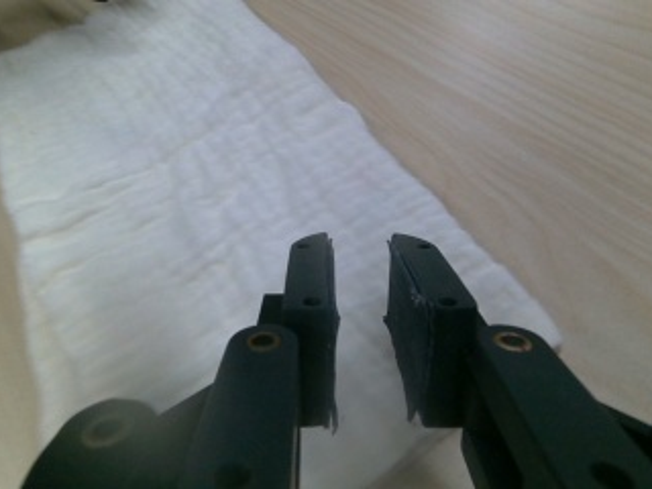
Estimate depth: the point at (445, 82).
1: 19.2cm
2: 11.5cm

1

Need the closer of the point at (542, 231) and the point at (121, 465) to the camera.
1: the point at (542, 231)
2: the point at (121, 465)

2

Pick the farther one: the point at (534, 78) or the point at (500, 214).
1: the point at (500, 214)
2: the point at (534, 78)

2

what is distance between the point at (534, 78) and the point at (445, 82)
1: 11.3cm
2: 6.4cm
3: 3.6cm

3

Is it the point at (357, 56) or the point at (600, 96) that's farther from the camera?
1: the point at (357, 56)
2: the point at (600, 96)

1

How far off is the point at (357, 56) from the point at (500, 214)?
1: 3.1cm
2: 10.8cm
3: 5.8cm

2

